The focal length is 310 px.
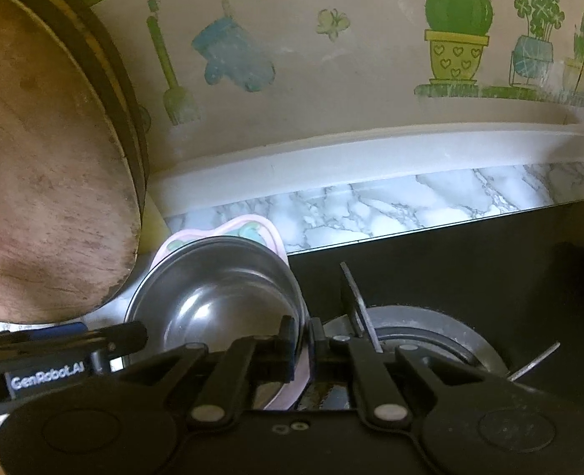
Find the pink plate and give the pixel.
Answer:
[260, 227]

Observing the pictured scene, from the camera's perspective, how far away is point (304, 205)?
335 millimetres

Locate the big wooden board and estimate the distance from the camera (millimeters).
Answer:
(45,167), 145 millimeters

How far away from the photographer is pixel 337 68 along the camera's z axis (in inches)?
9.95

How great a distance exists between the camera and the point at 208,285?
19.7 cm

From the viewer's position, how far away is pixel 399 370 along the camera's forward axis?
0.080 m

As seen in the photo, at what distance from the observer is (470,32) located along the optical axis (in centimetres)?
21.8

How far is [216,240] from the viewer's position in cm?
18.5

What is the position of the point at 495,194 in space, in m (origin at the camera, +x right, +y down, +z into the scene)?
(0.241, -0.054, 0.310)

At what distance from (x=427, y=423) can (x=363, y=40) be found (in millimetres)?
283

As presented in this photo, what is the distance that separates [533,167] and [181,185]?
1.524 feet

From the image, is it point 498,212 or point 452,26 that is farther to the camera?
point 498,212

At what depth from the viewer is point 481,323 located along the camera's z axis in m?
0.219

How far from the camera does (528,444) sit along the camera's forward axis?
0.114 feet

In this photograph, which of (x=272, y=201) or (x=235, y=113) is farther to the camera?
(x=272, y=201)

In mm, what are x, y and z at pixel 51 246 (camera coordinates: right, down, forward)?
(-194, 4, 195)

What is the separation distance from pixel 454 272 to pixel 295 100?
0.716ft

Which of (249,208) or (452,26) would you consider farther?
(249,208)

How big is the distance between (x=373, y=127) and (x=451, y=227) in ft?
0.434
